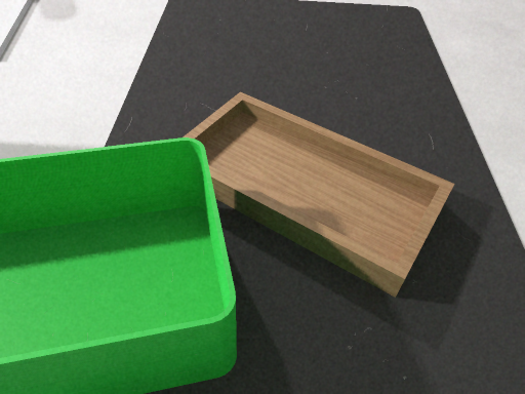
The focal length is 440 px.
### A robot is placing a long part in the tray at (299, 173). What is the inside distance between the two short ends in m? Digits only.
0.139

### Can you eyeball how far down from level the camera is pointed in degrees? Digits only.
48

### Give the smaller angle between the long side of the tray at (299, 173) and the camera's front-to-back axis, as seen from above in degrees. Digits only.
58

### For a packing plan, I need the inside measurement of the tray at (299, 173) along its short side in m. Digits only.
0.064

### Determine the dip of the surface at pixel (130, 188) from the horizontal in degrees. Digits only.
90

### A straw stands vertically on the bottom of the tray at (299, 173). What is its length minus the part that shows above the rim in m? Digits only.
0.011

